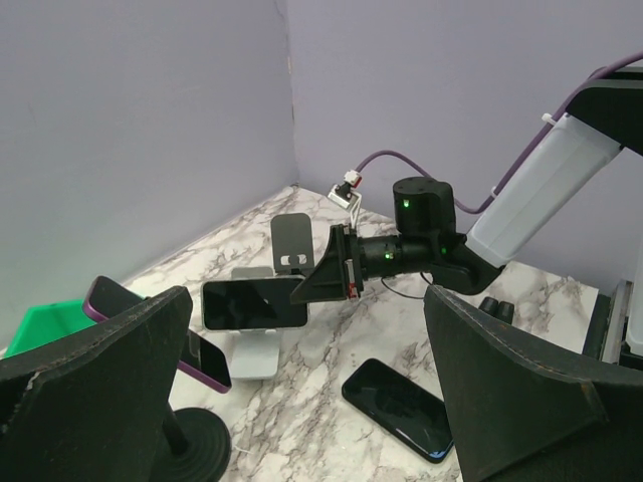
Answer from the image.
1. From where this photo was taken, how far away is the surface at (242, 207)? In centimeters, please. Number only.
93
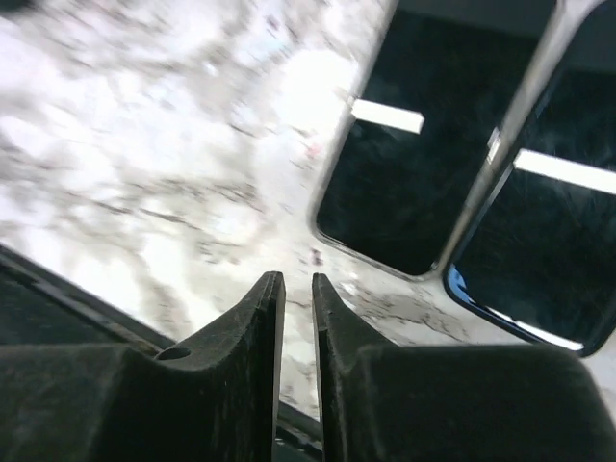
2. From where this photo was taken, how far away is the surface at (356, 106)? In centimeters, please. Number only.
19
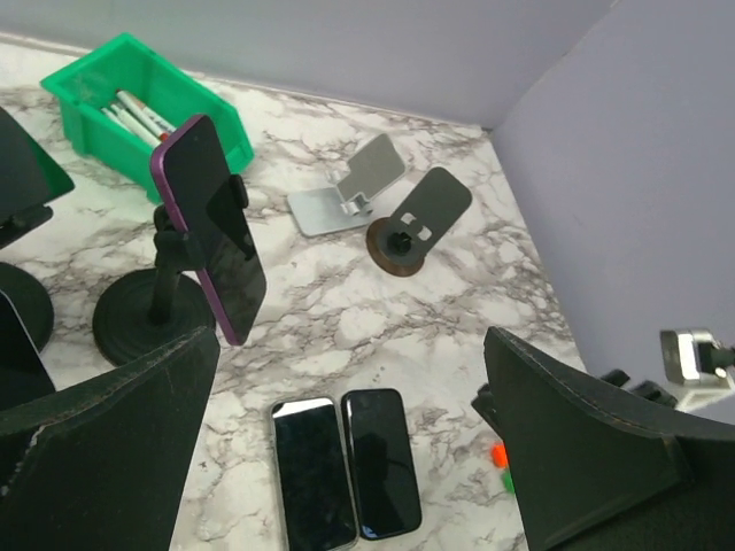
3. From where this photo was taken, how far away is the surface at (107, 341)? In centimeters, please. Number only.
41
